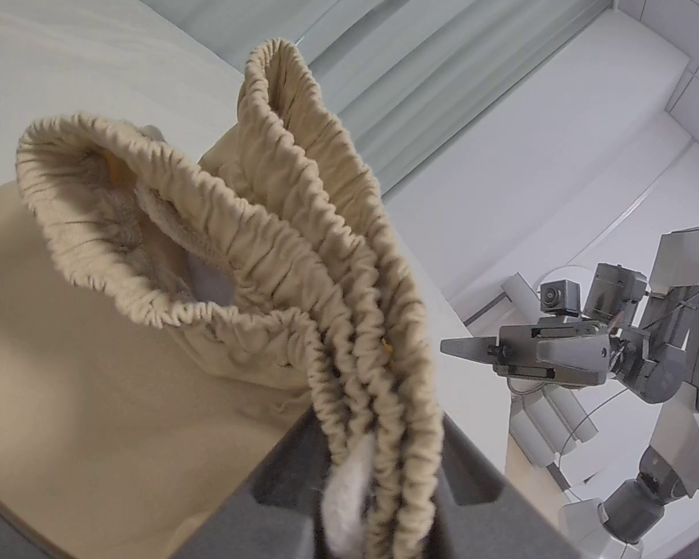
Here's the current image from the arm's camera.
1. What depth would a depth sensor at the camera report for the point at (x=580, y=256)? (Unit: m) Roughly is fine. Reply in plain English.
2.1 m from the camera.
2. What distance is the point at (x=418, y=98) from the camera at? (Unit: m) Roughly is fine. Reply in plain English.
The depth is 1.5 m.
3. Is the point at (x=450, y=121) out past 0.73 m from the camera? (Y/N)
Y
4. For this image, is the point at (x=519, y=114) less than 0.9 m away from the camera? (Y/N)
N
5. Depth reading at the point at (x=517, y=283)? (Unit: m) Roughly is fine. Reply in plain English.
Maybe 2.1 m.
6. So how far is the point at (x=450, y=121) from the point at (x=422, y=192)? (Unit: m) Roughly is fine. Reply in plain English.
They're about 0.6 m apart.
